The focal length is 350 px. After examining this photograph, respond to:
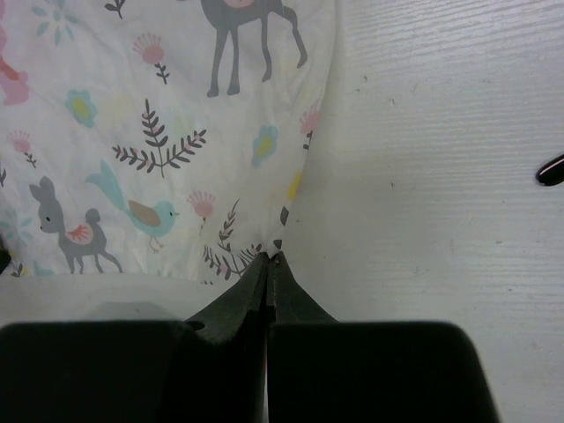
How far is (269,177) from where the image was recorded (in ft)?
0.685

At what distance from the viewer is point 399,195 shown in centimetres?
19.0

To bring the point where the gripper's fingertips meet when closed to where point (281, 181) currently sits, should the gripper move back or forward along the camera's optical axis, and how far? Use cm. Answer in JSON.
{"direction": "forward", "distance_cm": 5.7}

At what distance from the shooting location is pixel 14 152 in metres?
0.272

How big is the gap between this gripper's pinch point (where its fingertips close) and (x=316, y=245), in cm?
6.9

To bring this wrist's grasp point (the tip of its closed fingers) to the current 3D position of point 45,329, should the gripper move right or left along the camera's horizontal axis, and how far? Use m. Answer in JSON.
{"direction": "left", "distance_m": 0.018}

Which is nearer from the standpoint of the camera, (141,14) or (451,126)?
(451,126)

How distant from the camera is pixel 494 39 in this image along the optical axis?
0.158 meters

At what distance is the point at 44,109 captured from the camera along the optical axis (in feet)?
0.826

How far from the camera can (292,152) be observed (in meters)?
0.200

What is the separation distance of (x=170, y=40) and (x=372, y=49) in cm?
12.1

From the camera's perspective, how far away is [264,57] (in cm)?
19.6

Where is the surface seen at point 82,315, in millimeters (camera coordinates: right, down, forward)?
(-173, 88, 297)

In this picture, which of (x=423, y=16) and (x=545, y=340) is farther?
(x=545, y=340)

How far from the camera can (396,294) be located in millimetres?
207

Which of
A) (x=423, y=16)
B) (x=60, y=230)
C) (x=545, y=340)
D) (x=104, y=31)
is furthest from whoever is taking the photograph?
(x=60, y=230)

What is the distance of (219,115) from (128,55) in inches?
2.89

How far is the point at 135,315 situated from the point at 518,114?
288 mm

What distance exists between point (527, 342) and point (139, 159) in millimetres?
263

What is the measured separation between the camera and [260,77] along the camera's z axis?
20.0 cm

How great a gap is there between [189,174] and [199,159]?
1.3 centimetres

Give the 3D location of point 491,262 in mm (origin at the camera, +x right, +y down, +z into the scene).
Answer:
(112, 26, 185)

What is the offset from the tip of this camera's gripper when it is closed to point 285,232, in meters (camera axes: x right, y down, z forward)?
(0.007, -0.008, 0.067)

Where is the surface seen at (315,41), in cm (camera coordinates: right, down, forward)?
(1.7, -9.2, 18.5)

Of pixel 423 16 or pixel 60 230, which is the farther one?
pixel 60 230

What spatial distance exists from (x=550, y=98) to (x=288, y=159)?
129 millimetres

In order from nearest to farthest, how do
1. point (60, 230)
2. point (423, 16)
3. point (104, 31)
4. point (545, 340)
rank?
1. point (423, 16)
2. point (545, 340)
3. point (104, 31)
4. point (60, 230)
